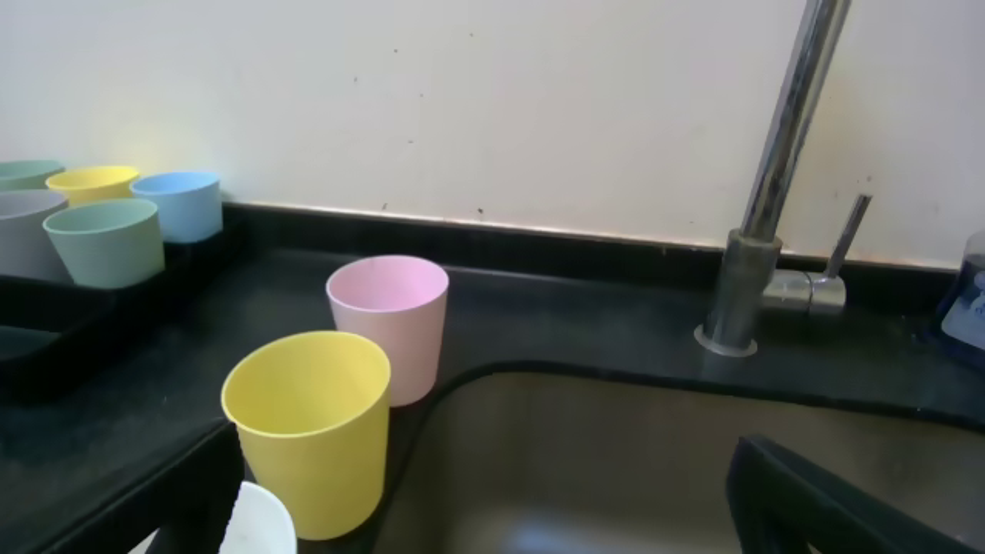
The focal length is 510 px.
Question: After img = np.fliplr(img), which side of the yellow cup at 305,390 is the faucet at 754,287 on, left or right?
Answer: Left

Question: Which direction, right or left, must x grow across the image so that the yellow cup at 305,390 gets a smaller x than the faucet at 754,287?
Answer: Right

Question: If the gripper and the pink cup at 388,290 were listed in the camera's left-to-right order, would the pink cup at 388,290 come first?
Answer: Yes

Question: If this photo were rotated 180 degrees, which would then sit nearer the top edge, the faucet at 754,287 or the yellow cup at 305,390?
Answer: The yellow cup

